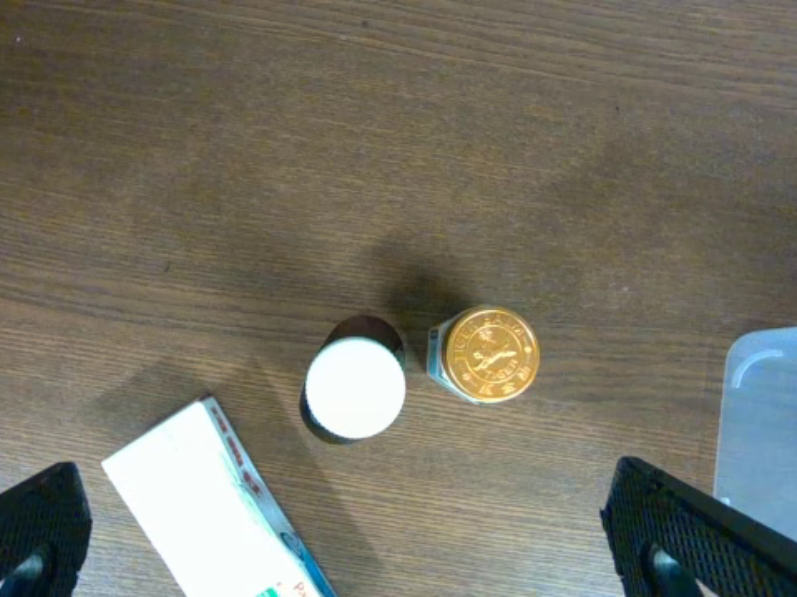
Width of the white cap at x=356, y=378 please. Use inches. Reply in plain English.
Looks like 1.2 in.
Guess how far the gold-lidded jar at x=485, y=355 is from the lens. Use inches. Reply in plain English.
Depth: 8.6 in.
